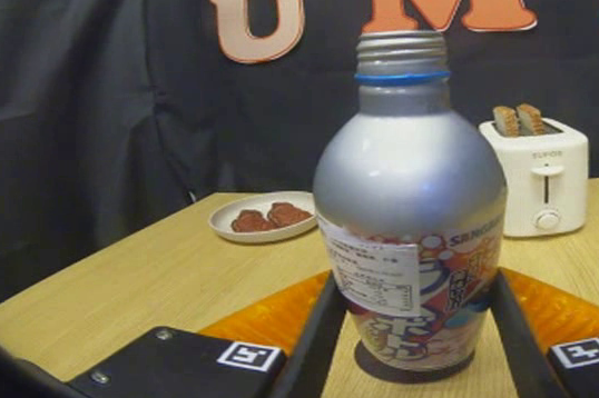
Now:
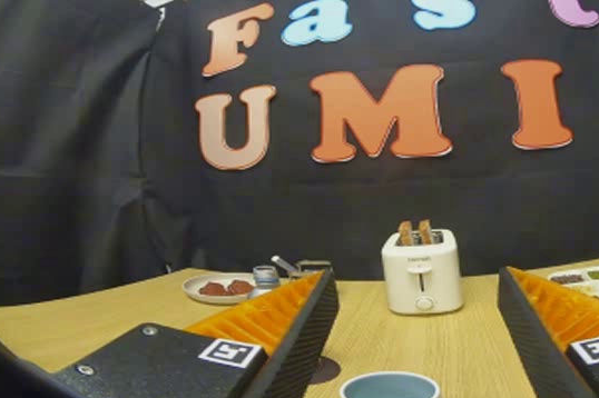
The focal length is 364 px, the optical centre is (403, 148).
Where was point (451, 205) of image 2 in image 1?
[539, 89]
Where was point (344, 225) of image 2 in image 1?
hidden
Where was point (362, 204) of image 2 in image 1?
hidden
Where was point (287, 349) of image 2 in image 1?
on the gripper
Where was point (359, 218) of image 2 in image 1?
hidden
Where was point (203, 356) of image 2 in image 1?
on the gripper
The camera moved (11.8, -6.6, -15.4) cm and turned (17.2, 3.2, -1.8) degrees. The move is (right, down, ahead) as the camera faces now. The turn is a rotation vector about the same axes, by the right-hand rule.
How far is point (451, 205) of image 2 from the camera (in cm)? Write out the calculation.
Match in image 1: (539, 89)
Lens distortion: too large to triangulate
Depth by eye ≈ 87.8 cm
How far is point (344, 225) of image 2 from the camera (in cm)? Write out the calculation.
Match in image 1: hidden, so can't triangulate
Depth by eye ≈ 90.5 cm
